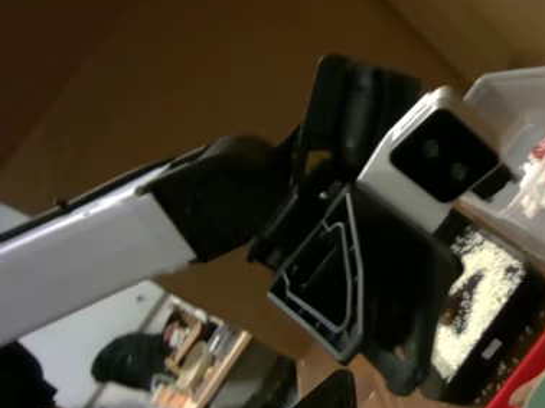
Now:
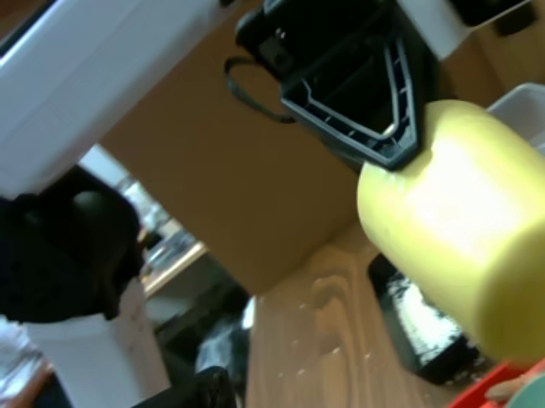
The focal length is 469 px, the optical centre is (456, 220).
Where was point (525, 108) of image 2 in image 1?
[494, 99]
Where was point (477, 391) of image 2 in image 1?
[500, 400]
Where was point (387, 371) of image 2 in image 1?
[419, 403]
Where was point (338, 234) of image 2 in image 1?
hidden
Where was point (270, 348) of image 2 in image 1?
out of view
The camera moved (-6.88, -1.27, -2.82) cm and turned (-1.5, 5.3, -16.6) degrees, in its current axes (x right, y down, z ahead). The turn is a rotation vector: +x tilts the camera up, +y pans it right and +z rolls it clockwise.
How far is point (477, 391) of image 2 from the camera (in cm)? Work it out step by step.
Same point in image 1: (500, 400)
Lens distortion: small
Corrected for the turn = (500, 400) rotated by (1.5, -5.3, 16.6) degrees = (406, 385)
Parallax in x = 406 - 477 = -71 px
Pixels from centre = 406 - 456 = -50 px
Depth = (focal length * move right - pixels from centre * move ahead) / parallax = (469 * (-6.88) - (-50) * (-2.82)) / (-71) = (-3226.72 - 141) / (-71) = -3367.72 / (-71) = 47.4 cm
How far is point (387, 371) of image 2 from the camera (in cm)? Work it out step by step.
Same point in image 1: (419, 403)
Lens distortion: small
Corrected for the turn = (419, 403) rotated by (1.5, -5.3, 16.6) degrees = (326, 368)
Parallax in x = 326 - 387 = -61 px
Pixels from centre = 326 - 456 = -130 px
Depth = (focal length * move right - pixels from centre * move ahead) / parallax = (469 * (-6.88) - (-130) * (-2.82)) / (-61) = (-3226.72 - 366.6) / (-61) = -3593.32 / (-61) = 58.9 cm
